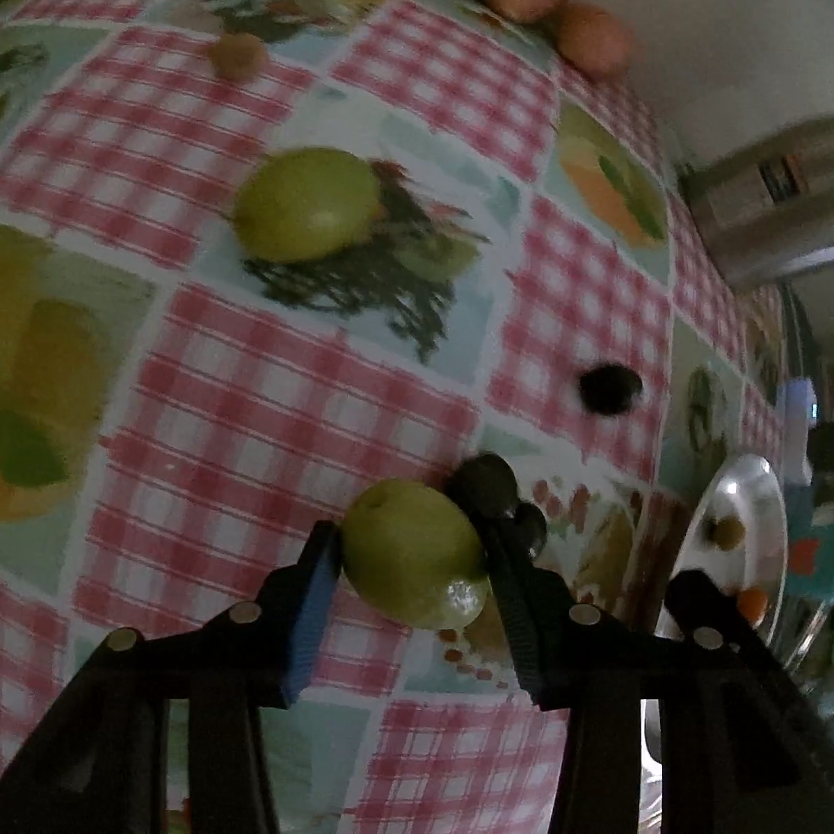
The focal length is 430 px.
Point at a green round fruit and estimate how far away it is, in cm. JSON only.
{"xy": [411, 546], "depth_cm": 10.4}
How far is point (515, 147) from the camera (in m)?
0.193
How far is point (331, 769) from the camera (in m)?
0.127
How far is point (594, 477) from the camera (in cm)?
19.2
